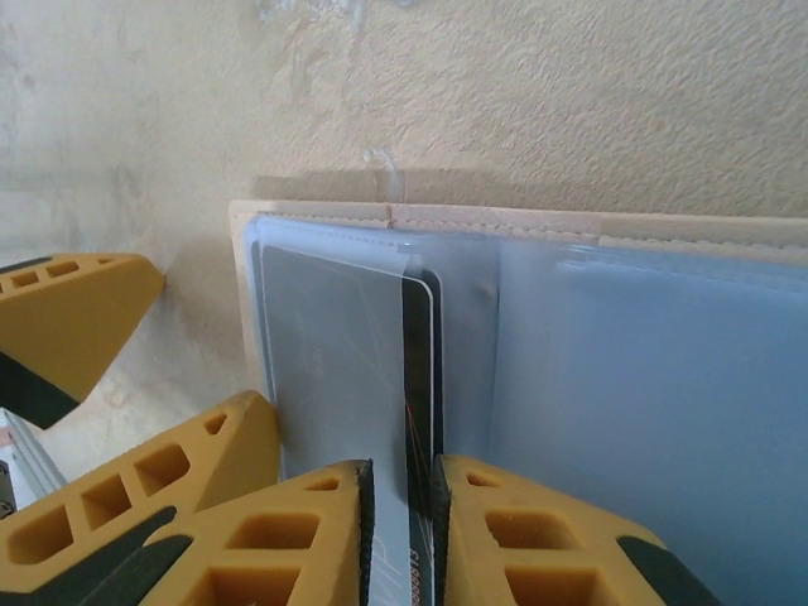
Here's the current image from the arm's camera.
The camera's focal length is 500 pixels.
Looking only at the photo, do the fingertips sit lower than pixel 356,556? no
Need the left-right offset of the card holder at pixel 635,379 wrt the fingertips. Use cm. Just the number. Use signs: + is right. 3.5
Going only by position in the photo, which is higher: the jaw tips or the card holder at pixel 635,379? the card holder at pixel 635,379
